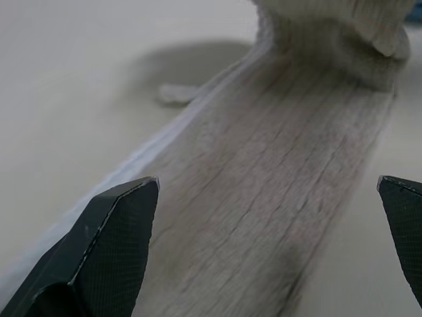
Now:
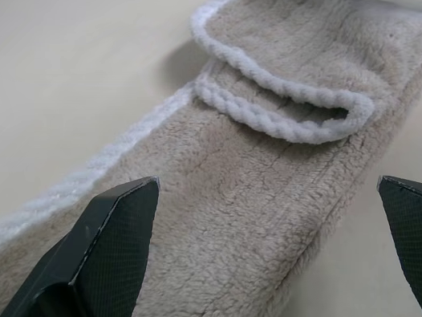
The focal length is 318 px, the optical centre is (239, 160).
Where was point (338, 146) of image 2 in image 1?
moved
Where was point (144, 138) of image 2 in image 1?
hidden
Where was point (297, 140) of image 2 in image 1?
moved
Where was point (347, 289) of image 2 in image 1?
out of view
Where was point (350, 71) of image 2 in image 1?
moved
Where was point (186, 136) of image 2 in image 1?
hidden
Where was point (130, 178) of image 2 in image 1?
hidden
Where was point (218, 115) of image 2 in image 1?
moved
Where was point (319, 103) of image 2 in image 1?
moved
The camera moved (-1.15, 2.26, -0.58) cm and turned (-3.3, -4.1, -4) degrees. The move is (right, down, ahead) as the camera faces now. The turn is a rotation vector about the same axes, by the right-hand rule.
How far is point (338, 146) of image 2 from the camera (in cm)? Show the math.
In image 1: it moved, so can't triangulate
Depth by eye ≈ 14.3 cm
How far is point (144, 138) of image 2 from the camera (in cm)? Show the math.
In image 1: hidden, so can't triangulate
Depth by eye ≈ 15.2 cm
